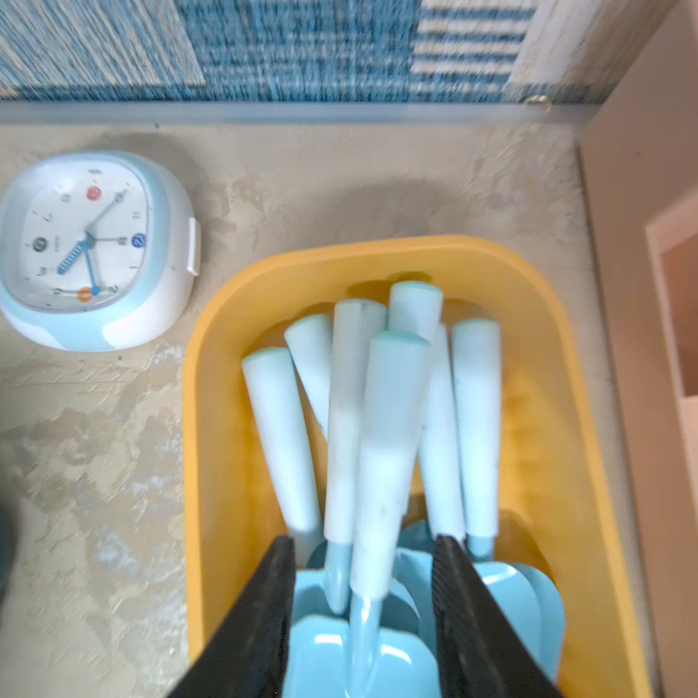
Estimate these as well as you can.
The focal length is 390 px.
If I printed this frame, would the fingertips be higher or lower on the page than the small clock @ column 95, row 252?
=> lower
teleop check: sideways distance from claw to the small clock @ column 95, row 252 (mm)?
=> left by 146 mm
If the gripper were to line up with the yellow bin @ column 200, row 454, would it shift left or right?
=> left
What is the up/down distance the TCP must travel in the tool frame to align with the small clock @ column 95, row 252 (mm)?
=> up by 36 mm
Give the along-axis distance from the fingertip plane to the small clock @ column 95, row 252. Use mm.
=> 144 mm
